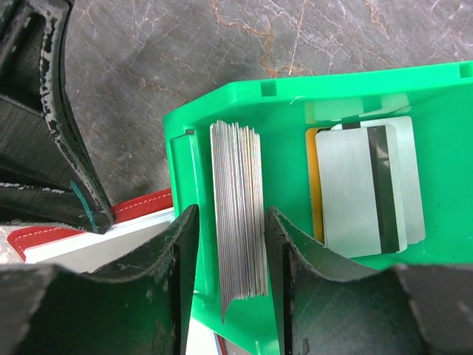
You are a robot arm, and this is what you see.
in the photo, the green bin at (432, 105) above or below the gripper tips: Above.
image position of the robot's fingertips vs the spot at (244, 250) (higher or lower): Higher.
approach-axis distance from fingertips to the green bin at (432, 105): 6.1 cm.
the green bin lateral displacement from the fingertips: Right by 12.2 cm.
